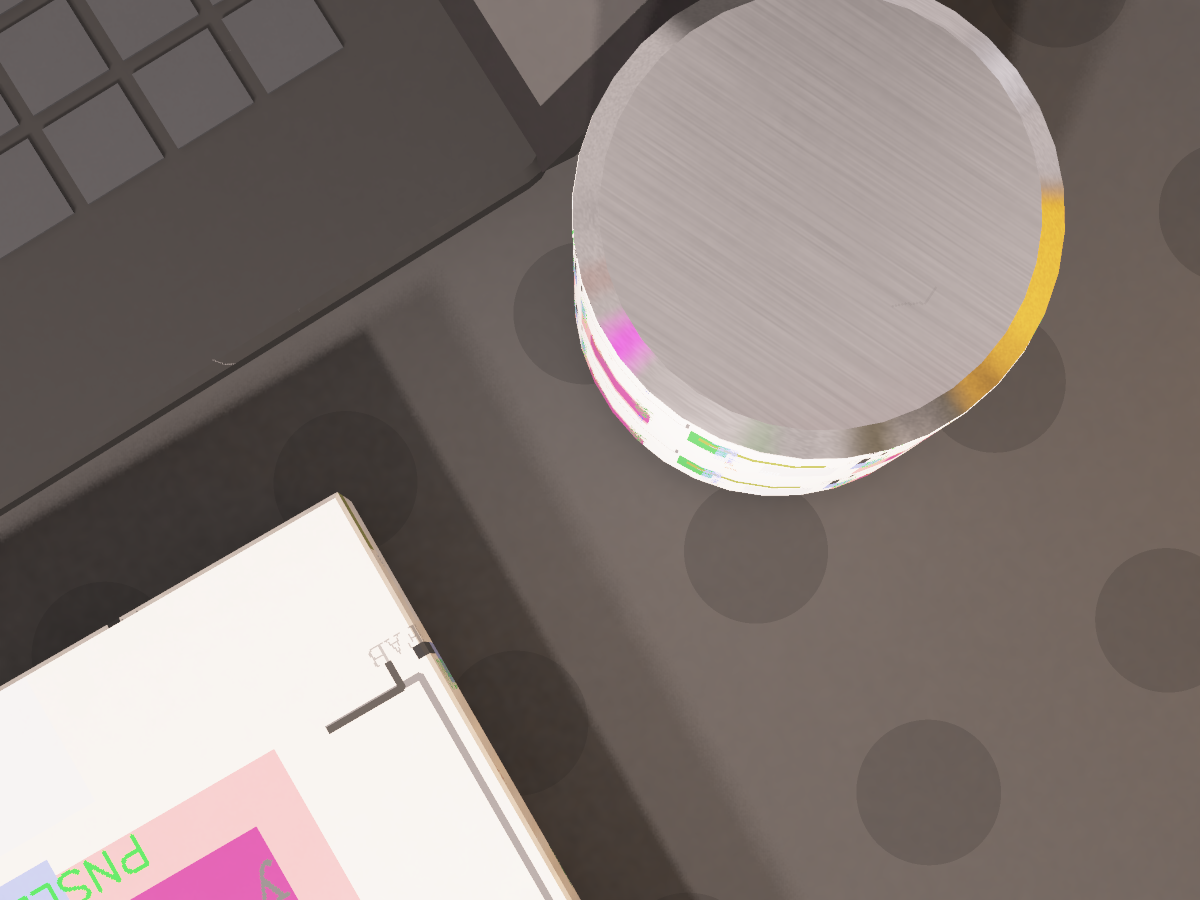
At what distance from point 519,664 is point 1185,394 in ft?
0.433

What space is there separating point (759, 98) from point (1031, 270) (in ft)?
0.157

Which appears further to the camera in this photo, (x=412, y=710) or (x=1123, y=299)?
(x=1123, y=299)

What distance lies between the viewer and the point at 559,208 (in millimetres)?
570

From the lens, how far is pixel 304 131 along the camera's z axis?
1.832 feet

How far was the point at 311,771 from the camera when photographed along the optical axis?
0.529m

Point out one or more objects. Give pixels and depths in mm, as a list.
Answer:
- can (810, 236): 459 mm

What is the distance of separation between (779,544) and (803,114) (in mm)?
125

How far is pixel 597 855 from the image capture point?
562 millimetres

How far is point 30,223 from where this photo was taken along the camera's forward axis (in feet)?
1.824

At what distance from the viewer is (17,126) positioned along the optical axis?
1.830ft

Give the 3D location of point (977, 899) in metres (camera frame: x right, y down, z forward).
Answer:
(0.069, 0.082, 0.561)

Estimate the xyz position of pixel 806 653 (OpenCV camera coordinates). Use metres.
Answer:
(0.038, 0.037, 0.564)

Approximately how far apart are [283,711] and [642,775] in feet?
0.236

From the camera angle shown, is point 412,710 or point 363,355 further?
point 363,355

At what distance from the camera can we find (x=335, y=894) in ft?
1.730

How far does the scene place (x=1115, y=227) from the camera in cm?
57.0
